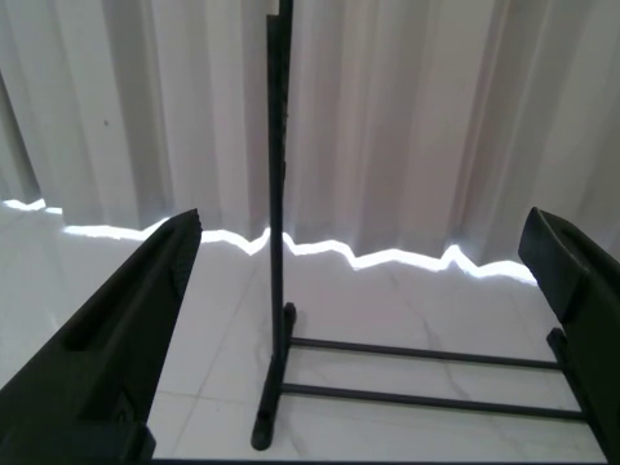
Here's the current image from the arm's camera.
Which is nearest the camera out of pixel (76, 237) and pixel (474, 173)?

pixel (474, 173)

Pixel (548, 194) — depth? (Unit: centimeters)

approximately 114.3 cm

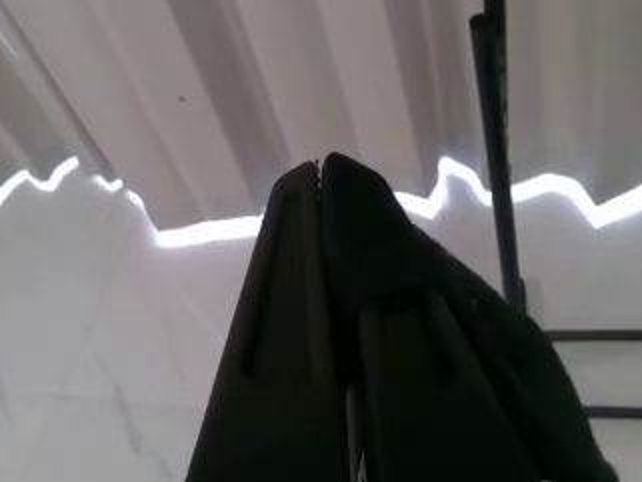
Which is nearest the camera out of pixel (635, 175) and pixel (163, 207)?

pixel (635, 175)

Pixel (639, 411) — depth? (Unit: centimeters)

approximately 112.2 cm

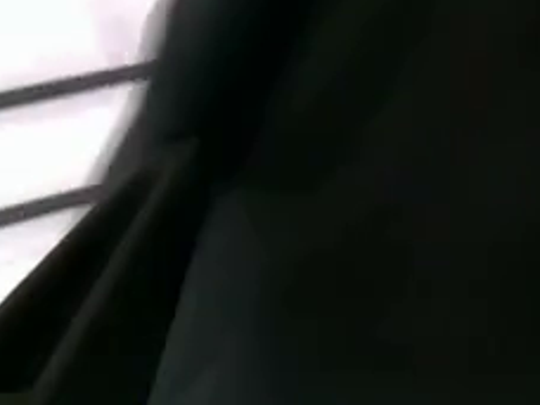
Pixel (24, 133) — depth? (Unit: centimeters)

approximately 98.0 cm

